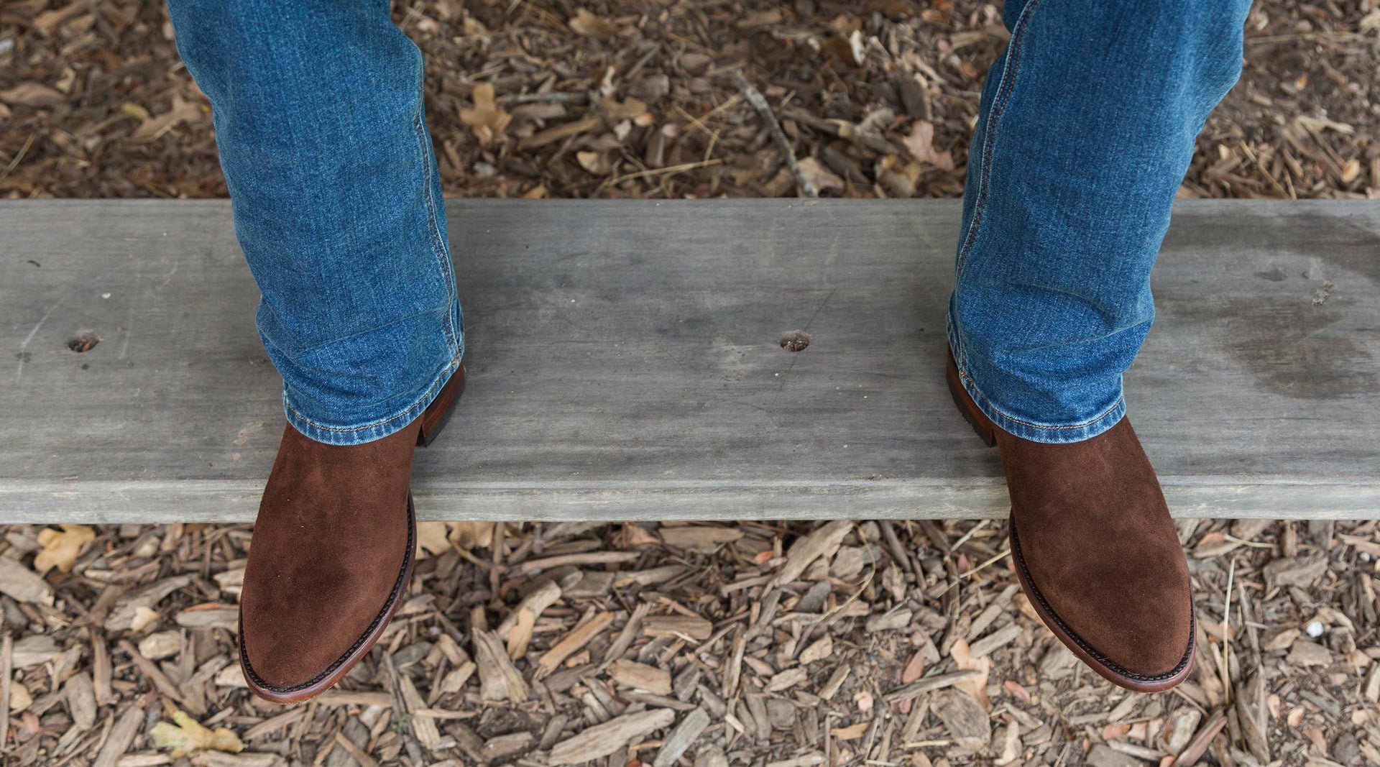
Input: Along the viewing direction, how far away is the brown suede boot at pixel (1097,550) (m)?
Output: 0.730 m
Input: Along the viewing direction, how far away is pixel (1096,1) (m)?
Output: 0.581 m
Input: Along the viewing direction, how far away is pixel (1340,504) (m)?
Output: 0.797 m
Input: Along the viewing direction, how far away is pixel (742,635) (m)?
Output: 0.893 m
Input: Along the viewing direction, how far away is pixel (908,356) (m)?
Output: 0.843 m
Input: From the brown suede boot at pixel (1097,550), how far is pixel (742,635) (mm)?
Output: 271 mm
